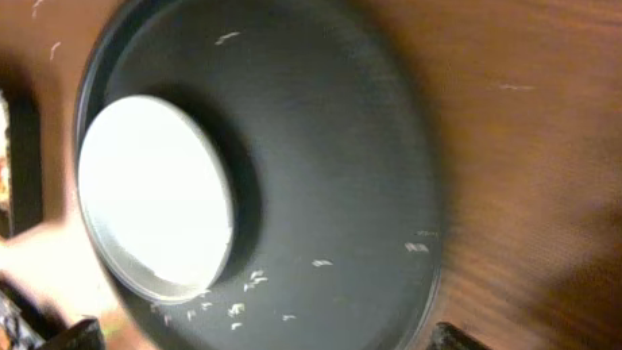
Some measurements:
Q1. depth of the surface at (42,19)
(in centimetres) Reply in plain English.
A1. Looking through the camera, the surface at (42,19) is about 43.3 centimetres away.

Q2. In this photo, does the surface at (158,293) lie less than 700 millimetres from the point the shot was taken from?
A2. Yes

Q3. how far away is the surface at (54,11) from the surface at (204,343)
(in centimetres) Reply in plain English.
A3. Going straight from the surface at (204,343) to the surface at (54,11) covers 36.7 centimetres.

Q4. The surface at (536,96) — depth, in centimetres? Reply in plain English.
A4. The estimated depth of the surface at (536,96) from the camera is 25.6 centimetres.

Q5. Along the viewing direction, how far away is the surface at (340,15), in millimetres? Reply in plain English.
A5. Relative to the camera, the surface at (340,15) sits at a depth of 287 millimetres.

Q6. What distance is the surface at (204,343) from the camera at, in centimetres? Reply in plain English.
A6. Seen from the camera, the surface at (204,343) lies at a depth of 41.4 centimetres.

